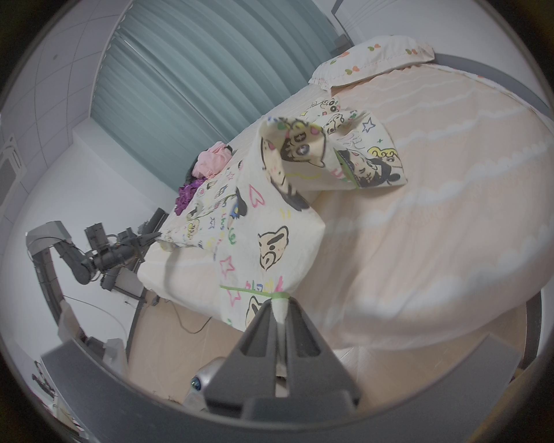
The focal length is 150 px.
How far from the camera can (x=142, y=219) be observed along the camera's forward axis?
2.118m

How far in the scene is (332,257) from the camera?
0.386ft

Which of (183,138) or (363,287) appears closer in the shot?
(363,287)

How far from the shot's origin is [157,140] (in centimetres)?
164.7

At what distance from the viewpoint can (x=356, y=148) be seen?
0.514 ft

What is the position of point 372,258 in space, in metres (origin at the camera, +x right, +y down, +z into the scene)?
(0.070, 0.027, 0.096)

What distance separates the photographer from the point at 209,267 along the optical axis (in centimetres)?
21.6

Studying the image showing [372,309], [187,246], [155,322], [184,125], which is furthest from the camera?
[184,125]

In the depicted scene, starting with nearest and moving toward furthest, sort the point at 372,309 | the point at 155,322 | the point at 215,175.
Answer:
the point at 372,309
the point at 215,175
the point at 155,322

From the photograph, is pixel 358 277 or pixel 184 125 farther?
pixel 184 125

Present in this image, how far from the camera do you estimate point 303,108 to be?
0.447m

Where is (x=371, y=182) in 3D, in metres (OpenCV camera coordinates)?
(0.084, -0.035, 0.116)

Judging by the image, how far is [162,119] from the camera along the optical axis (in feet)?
4.674

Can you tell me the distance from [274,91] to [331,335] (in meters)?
1.771

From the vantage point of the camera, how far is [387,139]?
127mm

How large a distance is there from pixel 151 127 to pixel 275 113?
2013mm

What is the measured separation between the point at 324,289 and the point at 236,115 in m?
1.859

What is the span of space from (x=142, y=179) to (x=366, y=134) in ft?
10.474

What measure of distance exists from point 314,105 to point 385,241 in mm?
386

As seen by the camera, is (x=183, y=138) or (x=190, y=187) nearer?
(x=190, y=187)

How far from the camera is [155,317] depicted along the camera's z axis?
48.69 inches

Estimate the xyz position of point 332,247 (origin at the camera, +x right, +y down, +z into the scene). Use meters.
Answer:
(0.048, 0.021, 0.122)
